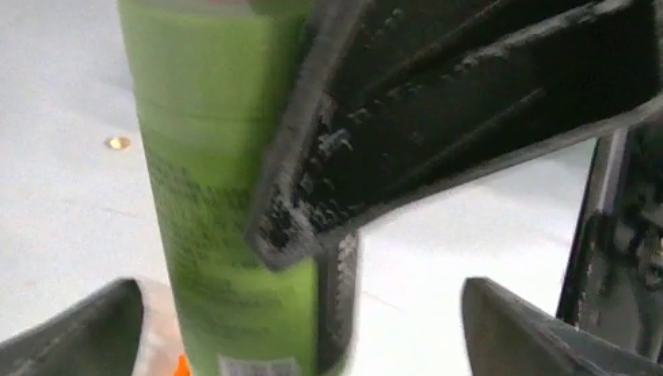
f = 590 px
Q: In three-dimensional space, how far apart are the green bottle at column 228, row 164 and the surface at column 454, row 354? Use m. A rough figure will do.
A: approximately 0.32 metres
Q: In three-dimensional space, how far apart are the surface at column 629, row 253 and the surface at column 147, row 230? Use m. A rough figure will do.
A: approximately 0.35 metres
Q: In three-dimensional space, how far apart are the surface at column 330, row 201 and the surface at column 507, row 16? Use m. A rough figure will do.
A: approximately 0.04 metres
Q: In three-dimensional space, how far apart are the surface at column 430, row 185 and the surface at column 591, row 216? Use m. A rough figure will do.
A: approximately 0.38 metres
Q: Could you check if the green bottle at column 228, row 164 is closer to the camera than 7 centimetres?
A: nope
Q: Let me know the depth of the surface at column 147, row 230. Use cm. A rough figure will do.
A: approximately 41 centimetres
